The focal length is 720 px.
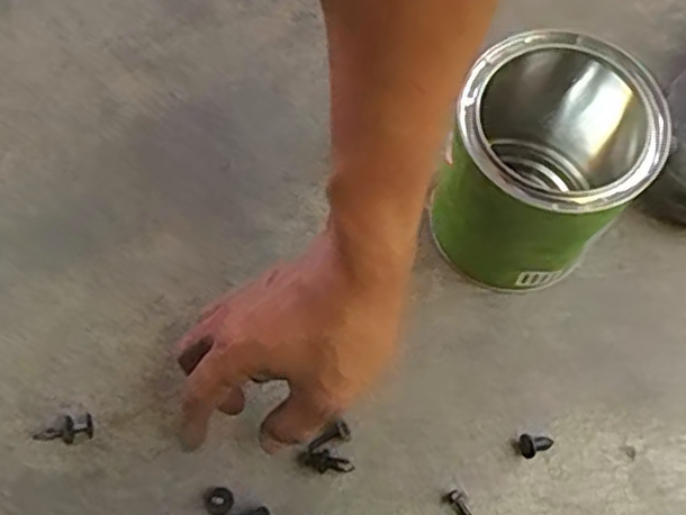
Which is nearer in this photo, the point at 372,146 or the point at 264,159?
the point at 372,146

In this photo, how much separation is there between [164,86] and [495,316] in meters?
0.294

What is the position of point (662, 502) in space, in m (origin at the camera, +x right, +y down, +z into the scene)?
(0.190, 0.146, 0.430)

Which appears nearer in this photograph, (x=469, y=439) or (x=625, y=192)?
(x=625, y=192)

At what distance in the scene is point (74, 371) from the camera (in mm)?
465

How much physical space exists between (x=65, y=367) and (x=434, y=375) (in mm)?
237

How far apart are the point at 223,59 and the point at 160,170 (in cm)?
10.2

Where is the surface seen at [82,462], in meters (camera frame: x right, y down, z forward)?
(-0.160, 0.126, 0.444)

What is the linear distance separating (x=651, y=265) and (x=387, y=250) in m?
0.237

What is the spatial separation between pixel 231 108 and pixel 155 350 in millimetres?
186

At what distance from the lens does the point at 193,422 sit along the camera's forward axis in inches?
15.91

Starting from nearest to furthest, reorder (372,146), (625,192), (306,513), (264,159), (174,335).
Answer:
(372,146), (625,192), (306,513), (174,335), (264,159)

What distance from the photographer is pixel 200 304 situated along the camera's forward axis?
1.571ft

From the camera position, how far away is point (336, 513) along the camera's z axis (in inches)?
16.91

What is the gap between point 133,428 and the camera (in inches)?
17.79

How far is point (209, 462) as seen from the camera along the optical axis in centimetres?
44.2

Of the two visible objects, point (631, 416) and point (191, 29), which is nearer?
point (631, 416)

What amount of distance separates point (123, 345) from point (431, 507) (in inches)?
8.67

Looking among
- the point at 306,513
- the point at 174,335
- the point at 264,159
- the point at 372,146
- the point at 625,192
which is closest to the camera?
the point at 372,146

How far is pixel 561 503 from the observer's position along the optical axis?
42.9 cm

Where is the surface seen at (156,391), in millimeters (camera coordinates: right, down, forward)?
(-119, 86, 461)

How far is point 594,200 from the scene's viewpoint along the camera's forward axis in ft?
1.176

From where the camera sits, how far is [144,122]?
0.529 m
